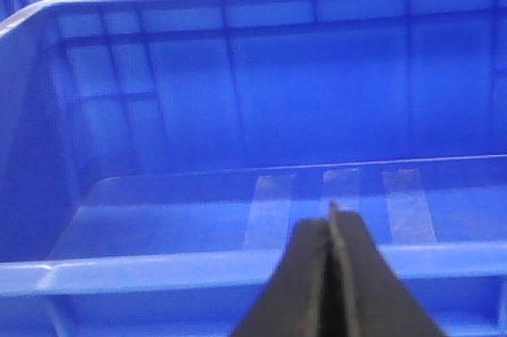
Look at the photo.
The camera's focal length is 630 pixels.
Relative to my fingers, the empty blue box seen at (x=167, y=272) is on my left.
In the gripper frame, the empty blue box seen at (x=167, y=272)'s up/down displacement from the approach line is 1.9 inches down.
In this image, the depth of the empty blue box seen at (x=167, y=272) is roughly 7.6 inches.
